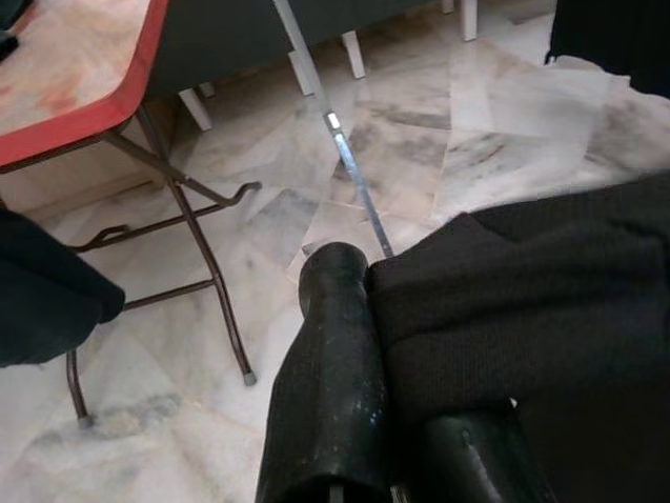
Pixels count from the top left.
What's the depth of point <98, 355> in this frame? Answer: Around 107.6cm
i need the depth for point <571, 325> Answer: Around 6.1cm
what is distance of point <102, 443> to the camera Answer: Around 92.8cm
